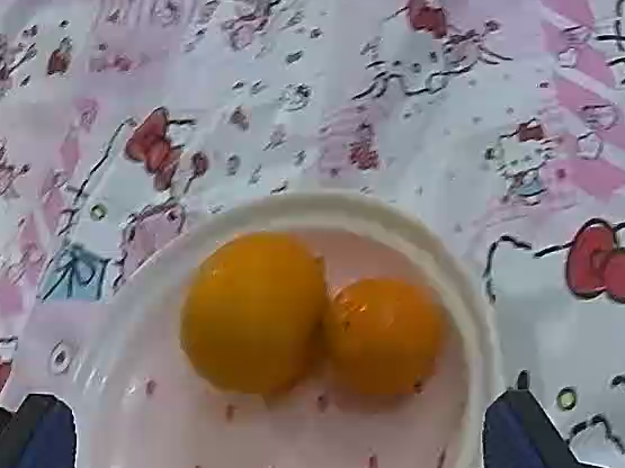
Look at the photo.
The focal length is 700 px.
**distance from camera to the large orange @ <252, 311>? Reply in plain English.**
The camera's distance to the large orange @ <252, 311> comes out to 25.5 cm.

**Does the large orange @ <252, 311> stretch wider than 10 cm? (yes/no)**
No.

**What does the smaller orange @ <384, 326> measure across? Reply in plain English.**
The true width of the smaller orange @ <384, 326> is 4.2 cm.

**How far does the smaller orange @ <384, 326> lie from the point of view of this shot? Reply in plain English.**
Along the camera's viewing axis, the smaller orange @ <384, 326> is 24.0 cm out.

